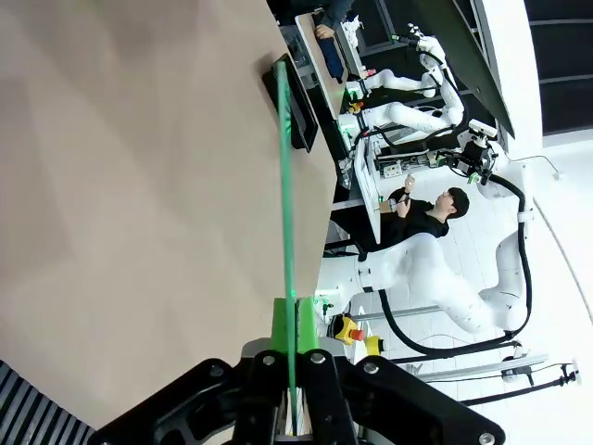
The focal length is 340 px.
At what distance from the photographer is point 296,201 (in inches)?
24.02

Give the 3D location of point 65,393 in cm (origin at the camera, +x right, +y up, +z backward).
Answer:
(-15.1, -10.9, -16.4)

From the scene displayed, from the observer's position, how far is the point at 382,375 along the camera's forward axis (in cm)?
9.7

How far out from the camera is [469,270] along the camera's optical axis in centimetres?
295.2

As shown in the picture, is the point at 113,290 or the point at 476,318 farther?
the point at 476,318

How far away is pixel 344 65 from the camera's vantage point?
7.603 ft

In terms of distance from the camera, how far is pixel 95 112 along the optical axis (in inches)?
9.08

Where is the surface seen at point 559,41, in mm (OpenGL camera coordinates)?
(3119, 2208, -2626)

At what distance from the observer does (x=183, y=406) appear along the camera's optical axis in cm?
8.5

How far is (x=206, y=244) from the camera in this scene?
0.346 m

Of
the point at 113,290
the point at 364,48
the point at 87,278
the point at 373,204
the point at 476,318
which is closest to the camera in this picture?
the point at 87,278

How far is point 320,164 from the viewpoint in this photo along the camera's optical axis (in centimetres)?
81.0

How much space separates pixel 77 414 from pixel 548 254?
3300mm

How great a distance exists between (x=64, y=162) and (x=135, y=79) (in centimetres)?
12.4

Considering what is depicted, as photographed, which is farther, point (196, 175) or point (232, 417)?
point (196, 175)

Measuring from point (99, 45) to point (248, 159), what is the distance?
26.9 cm

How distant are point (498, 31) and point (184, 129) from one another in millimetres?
4059

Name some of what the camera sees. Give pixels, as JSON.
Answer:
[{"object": "PCB", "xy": [284, 185]}]
